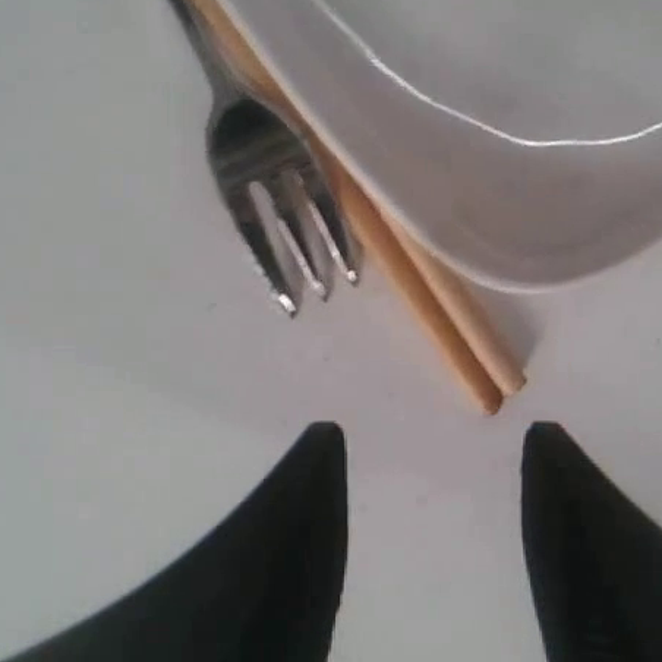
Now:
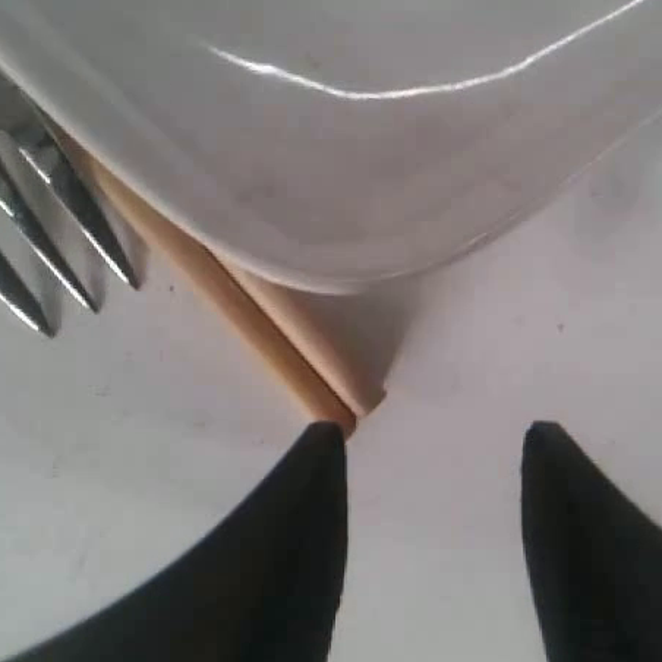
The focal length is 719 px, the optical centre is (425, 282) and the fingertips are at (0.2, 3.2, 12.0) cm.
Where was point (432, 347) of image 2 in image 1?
[563, 347]
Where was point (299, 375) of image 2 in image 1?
[464, 360]
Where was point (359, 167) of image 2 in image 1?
[526, 199]
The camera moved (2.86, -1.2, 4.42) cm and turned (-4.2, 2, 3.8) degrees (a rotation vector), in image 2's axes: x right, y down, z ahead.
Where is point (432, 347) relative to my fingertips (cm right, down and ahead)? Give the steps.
Same point in image 1: (563, 347)
Lens distortion: small
Corrected for the turn = (563, 347) rotated by (4.2, -2, -3.8) degrees = (539, 286)
Parallax in x = 539 - 432 = 107 px
Pixels from centre = 539 - 425 = 114 px
Depth = (focal length * move right - pixels from centre * move ahead) / parallax = (719 * 2.86 - 114 * 4.42) / 107 = (2056.34 - 503.88) / 107 = 1552.46 / 107 = 14.5 cm
Right of the camera = (x - centre x) * depth / focal length = (432 - 425) * 14.5 / 719 = 0.1 cm
Down from the camera = (y - centre y) * depth / focal length = (347 - 282) * 14.5 / 719 = 1.3 cm
Offset = (right, down, depth) - fingertips = (0.1, 1.3, 14.5) - (0.2, 3.2, 12.0) = (-0.1, -1.9, 2.5) cm
Between the fingers? no
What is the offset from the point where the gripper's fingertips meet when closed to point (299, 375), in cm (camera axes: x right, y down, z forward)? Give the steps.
Same point in image 1: (464, 360)
Lens distortion: small
Corrected for the turn = (464, 360) rotated by (4.2, -2, -3.8) degrees = (442, 305)
Parallax in x = 442 - 299 = 143 px
Pixels from centre = 442 - 425 = 17 px
Depth = (focal length * move right - pixels from centre * move ahead) / parallax = (719 * 2.86 - 17 * 4.42) / 143 = (2056.34 - 75.14) / 143 = 1981.2 / 143 = 13.9 cm
Right of the camera = (x - centre x) * depth / focal length = (299 - 425) * 13.9 / 719 = -2.4 cm
Down from the camera = (y - centre y) * depth / focal length = (375 - 282) * 13.9 / 719 = 1.8 cm
Offset = (right, down, depth) - fingertips = (-2.4, 1.8, 13.9) - (0.2, 3.2, 12.0) = (-2.6, -1.4, 1.9) cm
Between the fingers? no
